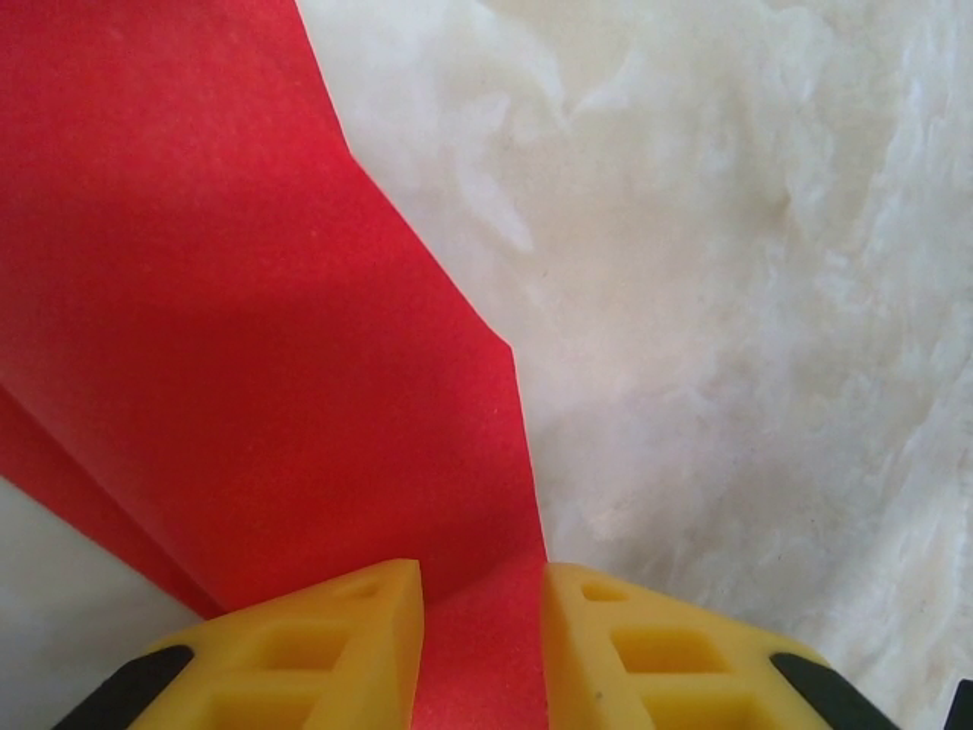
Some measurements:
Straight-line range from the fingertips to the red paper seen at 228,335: 2.1 in.
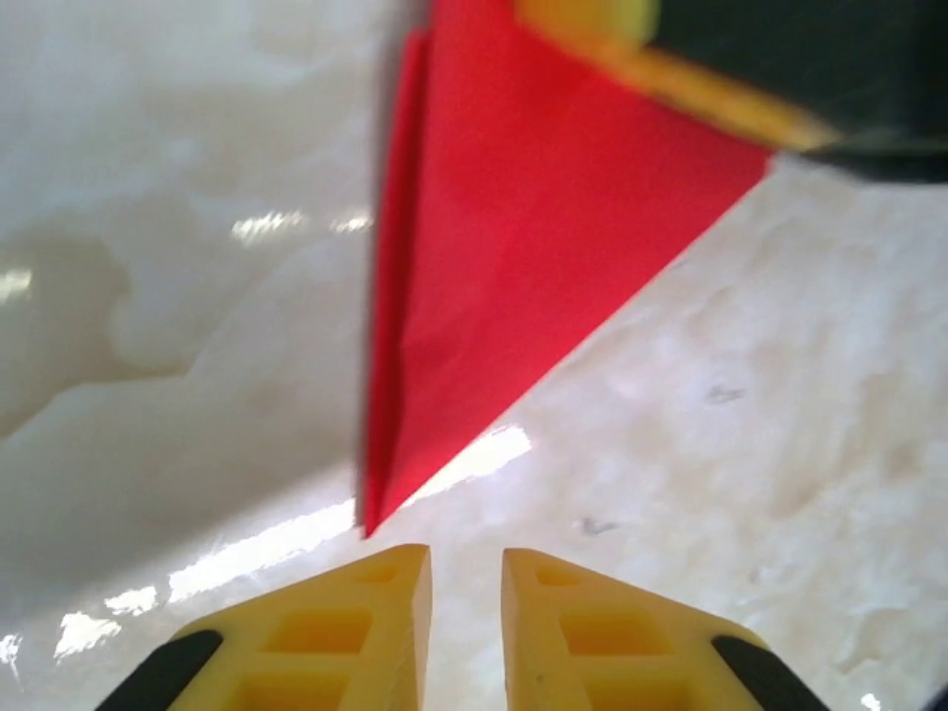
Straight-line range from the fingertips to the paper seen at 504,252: 2.5 in.
